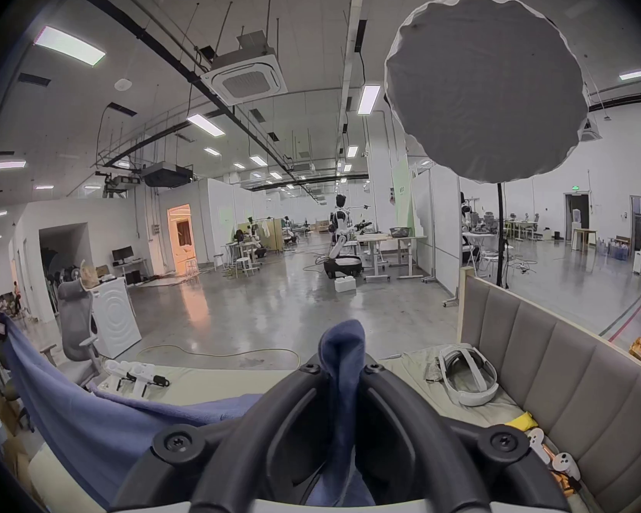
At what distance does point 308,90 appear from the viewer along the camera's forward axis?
5.33m

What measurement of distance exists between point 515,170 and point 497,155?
4.44 inches

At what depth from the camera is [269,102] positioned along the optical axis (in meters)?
5.69

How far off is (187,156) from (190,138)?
645mm

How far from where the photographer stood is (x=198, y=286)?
4.84m

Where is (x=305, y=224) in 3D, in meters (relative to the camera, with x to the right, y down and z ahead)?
(-0.516, -1.093, 7.491)

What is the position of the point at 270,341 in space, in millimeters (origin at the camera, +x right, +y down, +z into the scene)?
(-536, 882, 2143)

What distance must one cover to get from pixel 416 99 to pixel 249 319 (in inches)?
112.80

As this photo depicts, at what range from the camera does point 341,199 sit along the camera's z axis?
4.10 meters

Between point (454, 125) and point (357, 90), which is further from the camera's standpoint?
point (357, 90)

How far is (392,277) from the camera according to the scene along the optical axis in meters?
3.77

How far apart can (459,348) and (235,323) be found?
2627 millimetres

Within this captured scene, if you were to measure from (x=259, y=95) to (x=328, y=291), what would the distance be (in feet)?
11.16

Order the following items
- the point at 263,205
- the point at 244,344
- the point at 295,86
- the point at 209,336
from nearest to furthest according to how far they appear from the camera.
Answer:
the point at 244,344
the point at 209,336
the point at 295,86
the point at 263,205

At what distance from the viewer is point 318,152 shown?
7.70 m

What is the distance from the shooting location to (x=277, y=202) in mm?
7748

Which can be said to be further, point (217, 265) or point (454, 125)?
point (217, 265)

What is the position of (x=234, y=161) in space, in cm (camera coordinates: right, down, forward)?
(-325.1, -355.3, 739.9)

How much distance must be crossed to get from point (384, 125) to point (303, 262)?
4.57m

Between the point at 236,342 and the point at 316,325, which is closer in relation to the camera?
the point at 236,342

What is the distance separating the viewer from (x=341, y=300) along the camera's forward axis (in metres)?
3.09

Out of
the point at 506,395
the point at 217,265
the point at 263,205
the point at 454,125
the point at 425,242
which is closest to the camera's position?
the point at 506,395

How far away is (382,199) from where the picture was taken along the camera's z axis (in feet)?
18.83
